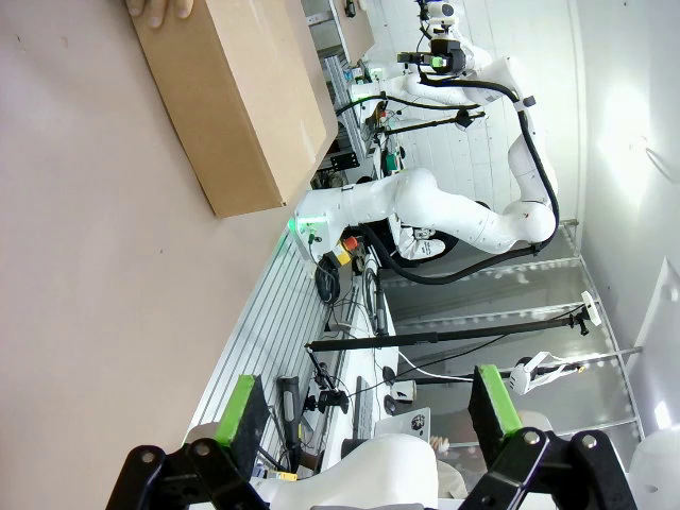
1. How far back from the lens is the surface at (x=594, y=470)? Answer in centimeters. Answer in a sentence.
The surface at (x=594, y=470) appears at a camera distance of 7.0 cm.
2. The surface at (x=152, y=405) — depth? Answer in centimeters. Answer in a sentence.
The depth at the surface at (x=152, y=405) is 41.1 cm.
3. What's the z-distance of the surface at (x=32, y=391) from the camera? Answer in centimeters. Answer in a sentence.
The depth at the surface at (x=32, y=391) is 24.7 cm.
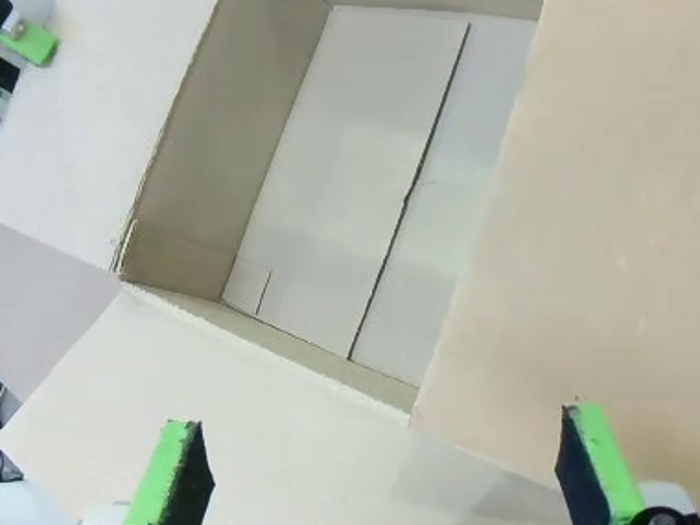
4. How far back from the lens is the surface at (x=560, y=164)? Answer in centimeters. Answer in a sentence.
The surface at (x=560, y=164) appears at a camera distance of 23.5 cm.
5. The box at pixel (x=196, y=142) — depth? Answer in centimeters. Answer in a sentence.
The depth at the box at pixel (x=196, y=142) is 41.6 cm.
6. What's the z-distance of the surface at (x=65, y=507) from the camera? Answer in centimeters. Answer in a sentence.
The depth at the surface at (x=65, y=507) is 31.6 cm.
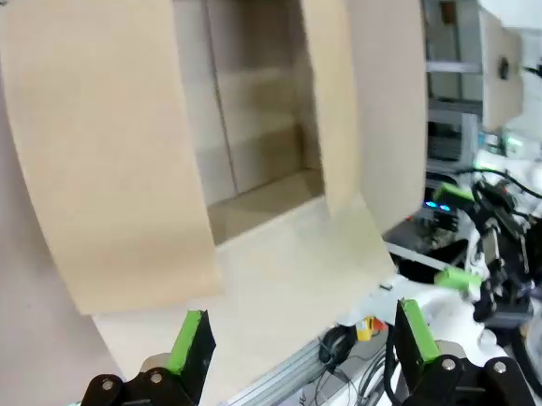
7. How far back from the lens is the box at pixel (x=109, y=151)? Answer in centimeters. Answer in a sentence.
The box at pixel (x=109, y=151) appears at a camera distance of 21.7 cm.
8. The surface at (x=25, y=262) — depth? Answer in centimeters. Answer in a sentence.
The depth at the surface at (x=25, y=262) is 28.5 cm.
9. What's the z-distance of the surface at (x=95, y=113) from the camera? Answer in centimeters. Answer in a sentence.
The depth at the surface at (x=95, y=113) is 20.5 cm.
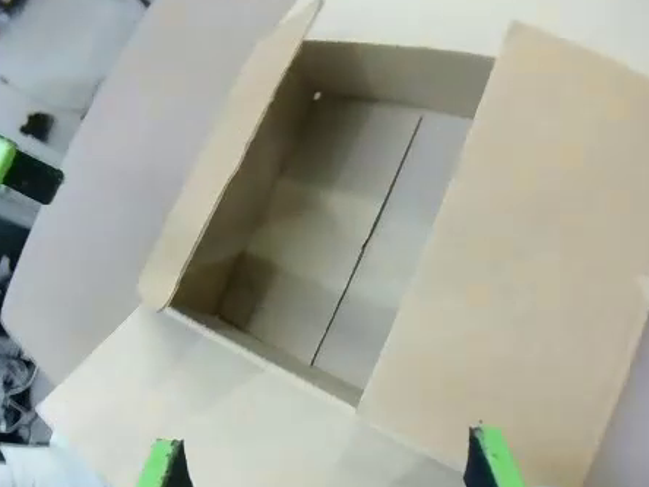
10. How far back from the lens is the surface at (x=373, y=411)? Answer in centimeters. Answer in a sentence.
The surface at (x=373, y=411) appears at a camera distance of 24.9 cm.
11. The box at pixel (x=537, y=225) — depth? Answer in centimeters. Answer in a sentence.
The depth at the box at pixel (x=537, y=225) is 25.5 cm.
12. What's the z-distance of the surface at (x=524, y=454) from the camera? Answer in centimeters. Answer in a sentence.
The depth at the surface at (x=524, y=454) is 23.1 cm.
